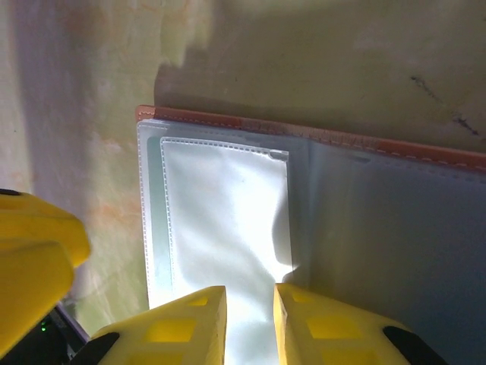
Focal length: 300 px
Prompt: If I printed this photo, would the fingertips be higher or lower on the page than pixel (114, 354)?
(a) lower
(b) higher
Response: b

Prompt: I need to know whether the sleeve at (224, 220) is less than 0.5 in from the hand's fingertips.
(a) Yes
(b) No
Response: b

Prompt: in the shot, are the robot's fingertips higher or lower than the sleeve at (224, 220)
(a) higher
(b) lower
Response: b

